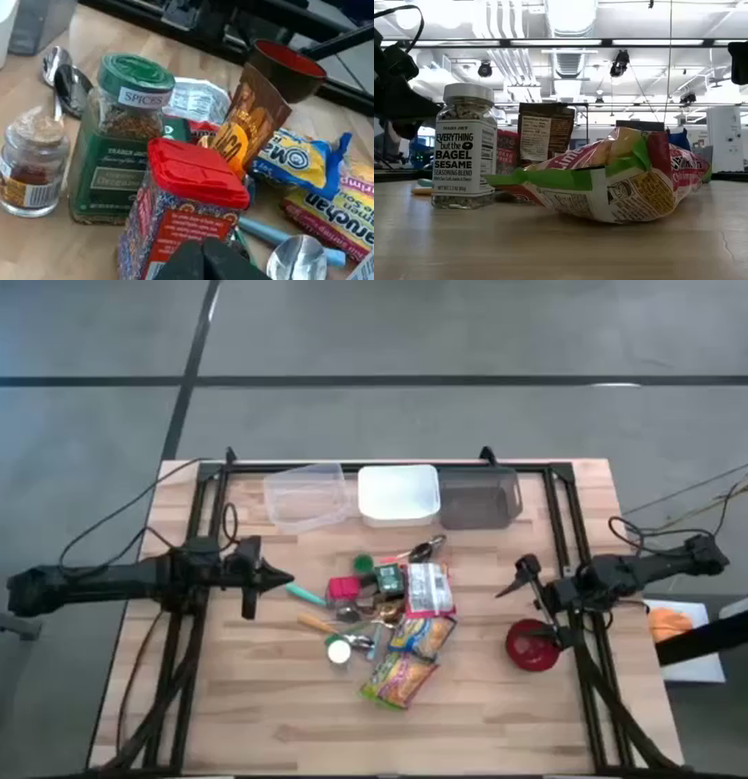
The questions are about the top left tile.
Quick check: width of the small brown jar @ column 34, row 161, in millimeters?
38 mm
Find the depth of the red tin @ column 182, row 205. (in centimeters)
18.1 cm
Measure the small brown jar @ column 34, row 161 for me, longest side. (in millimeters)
69 mm
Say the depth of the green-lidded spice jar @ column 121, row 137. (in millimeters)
230 mm
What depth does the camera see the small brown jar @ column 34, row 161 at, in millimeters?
233 mm
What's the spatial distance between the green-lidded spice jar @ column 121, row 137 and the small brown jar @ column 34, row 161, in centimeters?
5.3 cm
